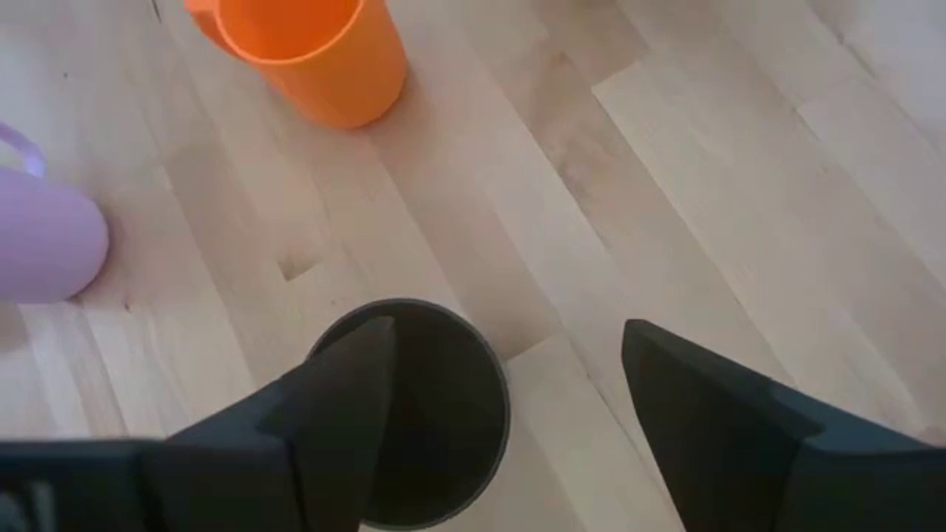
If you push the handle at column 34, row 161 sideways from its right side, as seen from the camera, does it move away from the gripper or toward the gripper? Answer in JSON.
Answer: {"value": "away from the gripper"}
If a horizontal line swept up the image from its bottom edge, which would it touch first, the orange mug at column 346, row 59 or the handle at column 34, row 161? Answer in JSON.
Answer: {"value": "the handle"}
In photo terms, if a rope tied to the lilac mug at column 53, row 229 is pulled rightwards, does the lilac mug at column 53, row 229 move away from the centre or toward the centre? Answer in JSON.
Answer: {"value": "toward the centre"}
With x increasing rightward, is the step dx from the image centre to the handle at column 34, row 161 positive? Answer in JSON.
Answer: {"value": "no"}
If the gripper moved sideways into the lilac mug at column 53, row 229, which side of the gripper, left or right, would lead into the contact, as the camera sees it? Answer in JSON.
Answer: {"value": "left"}
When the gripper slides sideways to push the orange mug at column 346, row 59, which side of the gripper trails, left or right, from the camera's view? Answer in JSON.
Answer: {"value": "right"}
